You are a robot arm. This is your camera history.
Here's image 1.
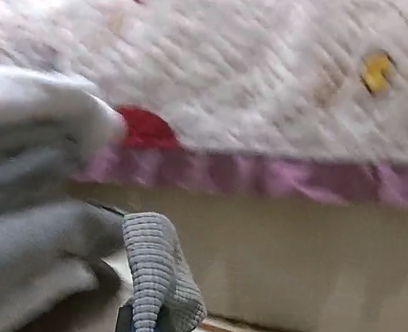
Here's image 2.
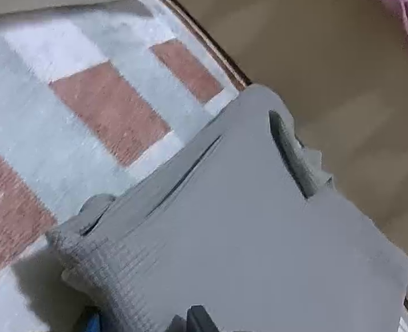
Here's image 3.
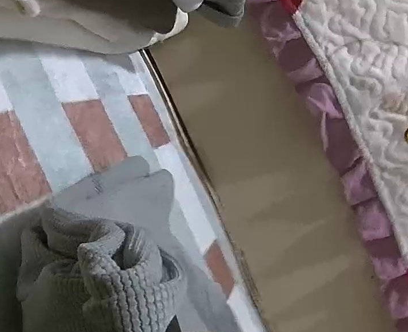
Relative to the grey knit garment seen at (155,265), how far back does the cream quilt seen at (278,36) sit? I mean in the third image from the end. 303 millimeters
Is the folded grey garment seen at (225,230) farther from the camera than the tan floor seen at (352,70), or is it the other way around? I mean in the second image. The tan floor
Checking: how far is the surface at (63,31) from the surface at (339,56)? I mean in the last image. 353 millimeters
